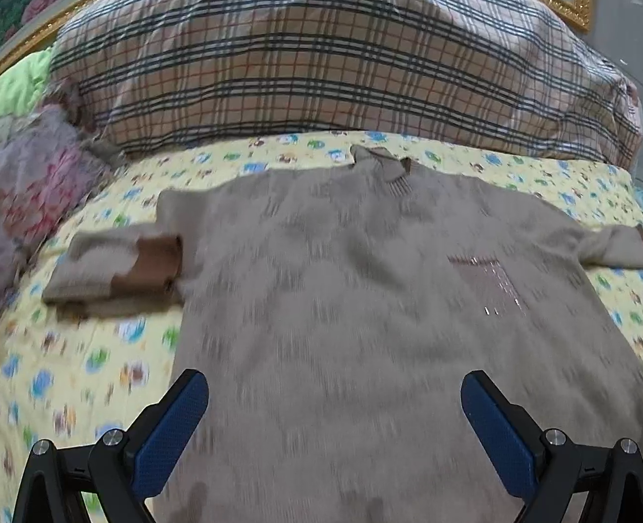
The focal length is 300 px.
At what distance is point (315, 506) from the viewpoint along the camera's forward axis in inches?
5.54

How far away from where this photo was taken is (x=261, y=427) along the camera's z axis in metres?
0.183

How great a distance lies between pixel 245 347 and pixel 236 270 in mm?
83

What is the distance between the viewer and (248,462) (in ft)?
0.536

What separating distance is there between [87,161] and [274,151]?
348 mm

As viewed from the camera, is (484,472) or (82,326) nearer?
(484,472)

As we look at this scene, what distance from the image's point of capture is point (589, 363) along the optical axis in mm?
195

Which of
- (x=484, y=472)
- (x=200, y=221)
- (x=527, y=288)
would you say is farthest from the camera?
(x=200, y=221)

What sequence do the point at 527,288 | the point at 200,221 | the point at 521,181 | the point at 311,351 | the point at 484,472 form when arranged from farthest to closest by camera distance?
1. the point at 521,181
2. the point at 200,221
3. the point at 527,288
4. the point at 311,351
5. the point at 484,472

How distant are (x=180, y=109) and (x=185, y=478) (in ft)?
1.653

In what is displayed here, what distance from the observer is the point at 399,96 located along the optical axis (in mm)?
448

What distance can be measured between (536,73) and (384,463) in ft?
2.184

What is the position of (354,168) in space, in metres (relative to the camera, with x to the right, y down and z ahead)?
(0.038, -0.109, 0.345)

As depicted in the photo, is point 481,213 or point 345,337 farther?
point 481,213

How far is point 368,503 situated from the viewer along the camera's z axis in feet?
0.461

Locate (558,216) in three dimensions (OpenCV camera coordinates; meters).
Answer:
(0.354, -0.076, 0.355)

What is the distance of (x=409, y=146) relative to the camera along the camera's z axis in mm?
452

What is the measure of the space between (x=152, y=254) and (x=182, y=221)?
0.164ft

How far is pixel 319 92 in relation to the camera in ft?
1.434

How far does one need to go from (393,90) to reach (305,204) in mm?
284

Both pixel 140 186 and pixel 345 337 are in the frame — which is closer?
pixel 345 337

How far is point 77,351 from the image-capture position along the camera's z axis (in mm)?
219

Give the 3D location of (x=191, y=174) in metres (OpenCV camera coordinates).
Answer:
(-0.194, -0.132, 0.413)
